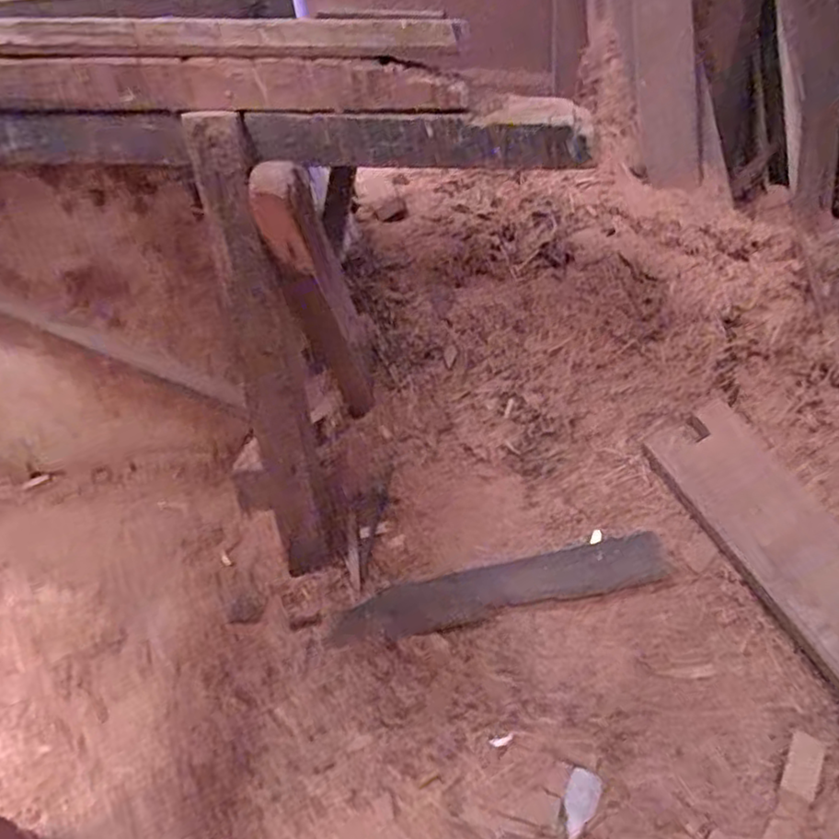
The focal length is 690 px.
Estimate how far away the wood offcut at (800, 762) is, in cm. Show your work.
Edge pixels: (811, 735), (795, 796)
Real size ~ 7.3 cm
Size in pixels = sqrt((811 - 795)**2 + (796 - 735)**2) = 63 px
Depth = focal length * real size / size in pixels = 690 * 7.3 / 63 = 80.0 cm
